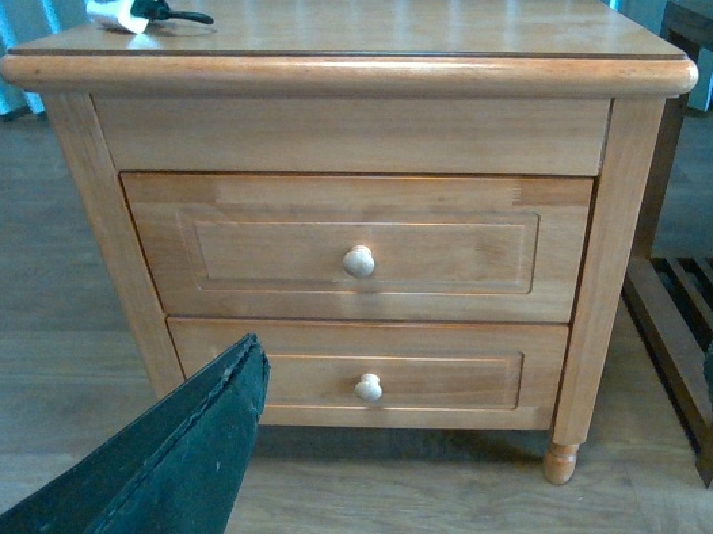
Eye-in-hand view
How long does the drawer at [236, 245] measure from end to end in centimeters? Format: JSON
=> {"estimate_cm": 36.9}
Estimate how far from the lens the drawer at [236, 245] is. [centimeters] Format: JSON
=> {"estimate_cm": 44.9}
